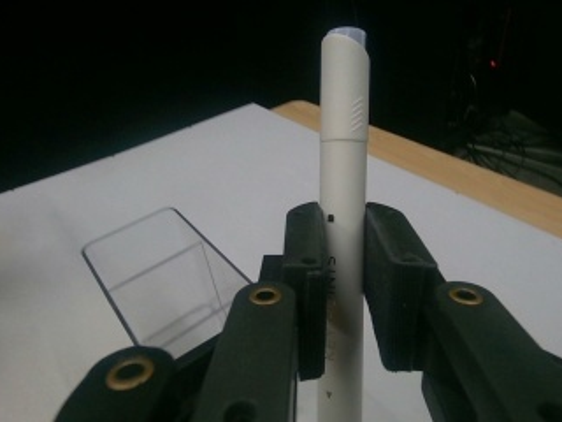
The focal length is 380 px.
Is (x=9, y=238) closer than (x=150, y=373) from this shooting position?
No

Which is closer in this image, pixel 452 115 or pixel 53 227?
pixel 53 227

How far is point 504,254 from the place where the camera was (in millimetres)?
330

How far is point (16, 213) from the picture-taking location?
0.461 meters

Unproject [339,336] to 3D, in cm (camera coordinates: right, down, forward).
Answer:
(1.4, 3.0, 9.0)

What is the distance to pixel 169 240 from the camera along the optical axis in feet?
0.869

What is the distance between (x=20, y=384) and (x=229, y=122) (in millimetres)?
457

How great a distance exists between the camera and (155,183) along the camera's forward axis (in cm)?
49.2

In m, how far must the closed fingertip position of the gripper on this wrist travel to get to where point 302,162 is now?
0.394

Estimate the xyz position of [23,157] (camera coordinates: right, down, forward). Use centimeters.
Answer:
(-50.0, -10.5, 76.2)

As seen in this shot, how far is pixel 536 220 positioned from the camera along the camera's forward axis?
383mm

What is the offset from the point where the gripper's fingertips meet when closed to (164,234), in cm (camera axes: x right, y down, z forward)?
(-9.3, 0.7, 15.1)

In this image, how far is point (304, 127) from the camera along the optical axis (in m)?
0.589

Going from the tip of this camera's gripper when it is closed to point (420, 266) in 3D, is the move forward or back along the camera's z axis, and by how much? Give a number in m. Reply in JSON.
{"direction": "back", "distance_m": 0.044}

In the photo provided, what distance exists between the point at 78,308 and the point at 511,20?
2108 millimetres

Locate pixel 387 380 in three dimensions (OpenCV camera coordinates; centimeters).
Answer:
(7.2, 11.4, 25.2)

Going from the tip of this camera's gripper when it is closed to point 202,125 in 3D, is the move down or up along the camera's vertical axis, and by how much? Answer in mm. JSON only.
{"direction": "up", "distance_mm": 148}

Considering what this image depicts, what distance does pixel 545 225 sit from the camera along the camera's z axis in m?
0.375

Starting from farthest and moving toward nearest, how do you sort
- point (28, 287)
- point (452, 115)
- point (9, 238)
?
point (452, 115) → point (9, 238) → point (28, 287)

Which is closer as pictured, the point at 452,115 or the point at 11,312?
the point at 11,312

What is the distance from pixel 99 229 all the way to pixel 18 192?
16.4cm

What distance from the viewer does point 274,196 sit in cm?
44.5

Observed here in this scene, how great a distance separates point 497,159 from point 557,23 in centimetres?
59.1

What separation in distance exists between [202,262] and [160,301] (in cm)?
3.8

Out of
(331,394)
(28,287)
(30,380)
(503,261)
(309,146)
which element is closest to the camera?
(331,394)

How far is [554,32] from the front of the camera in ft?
5.045

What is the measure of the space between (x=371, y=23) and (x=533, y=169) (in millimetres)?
953
